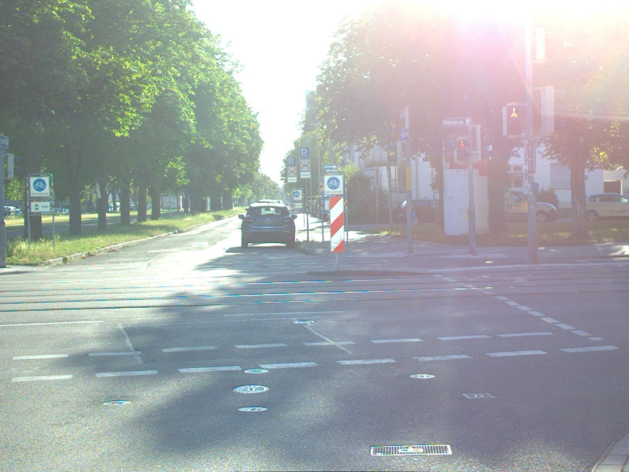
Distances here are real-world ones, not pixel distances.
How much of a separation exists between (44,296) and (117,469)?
13.4 m

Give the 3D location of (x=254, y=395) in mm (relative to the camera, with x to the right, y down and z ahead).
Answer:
(-462, 1225, 10413)

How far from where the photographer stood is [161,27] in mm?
49788

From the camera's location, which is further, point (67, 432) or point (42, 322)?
point (42, 322)

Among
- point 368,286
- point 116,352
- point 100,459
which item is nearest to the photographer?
point 100,459

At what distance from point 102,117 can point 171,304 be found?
35247mm

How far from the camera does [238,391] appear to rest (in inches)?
421

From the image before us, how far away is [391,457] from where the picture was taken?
8.12 metres

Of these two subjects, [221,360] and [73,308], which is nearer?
[221,360]

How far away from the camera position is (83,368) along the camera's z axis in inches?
481

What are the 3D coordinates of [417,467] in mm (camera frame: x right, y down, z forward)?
(583, 1308, 7651)

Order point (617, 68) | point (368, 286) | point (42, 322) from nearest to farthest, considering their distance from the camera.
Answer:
point (42, 322) → point (368, 286) → point (617, 68)

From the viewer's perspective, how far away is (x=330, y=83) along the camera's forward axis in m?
55.4

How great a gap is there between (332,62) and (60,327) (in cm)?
4276

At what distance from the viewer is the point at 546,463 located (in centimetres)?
785

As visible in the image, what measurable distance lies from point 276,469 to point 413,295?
36.7ft

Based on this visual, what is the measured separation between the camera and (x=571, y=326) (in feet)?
48.0

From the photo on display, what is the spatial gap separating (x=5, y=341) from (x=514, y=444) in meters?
7.40

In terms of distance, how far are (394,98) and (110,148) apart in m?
25.3

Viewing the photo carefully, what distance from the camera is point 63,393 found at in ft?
35.0

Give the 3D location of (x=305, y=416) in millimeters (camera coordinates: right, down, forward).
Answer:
(-64, 1265, 9523)

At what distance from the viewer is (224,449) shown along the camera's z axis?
8.37m

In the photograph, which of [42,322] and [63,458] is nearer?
[63,458]
